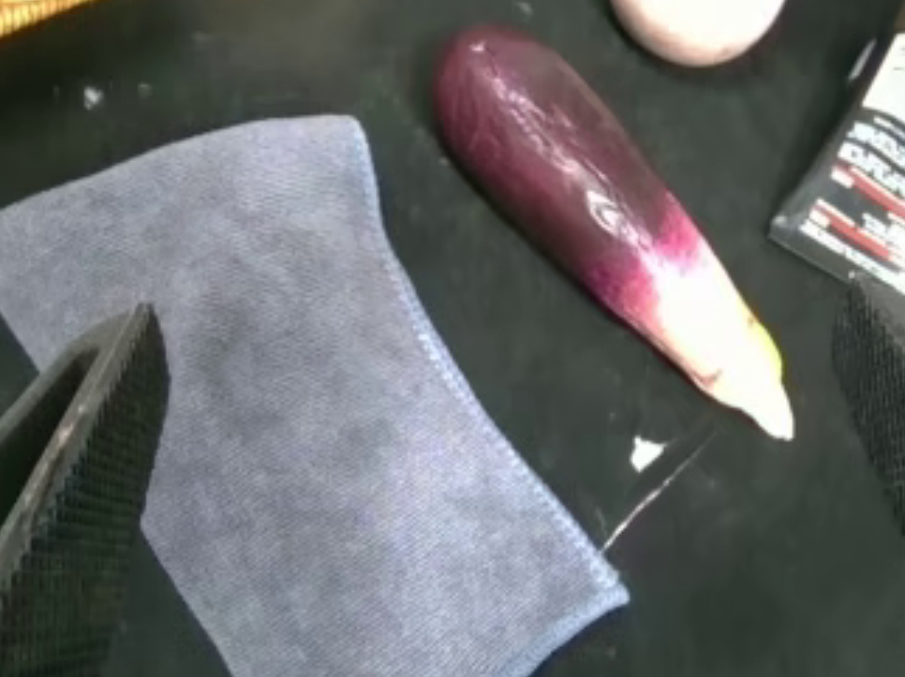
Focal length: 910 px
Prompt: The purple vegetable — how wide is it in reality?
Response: 1.5 in

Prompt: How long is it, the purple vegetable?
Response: 6.7 in

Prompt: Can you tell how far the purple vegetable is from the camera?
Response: 11.0 in

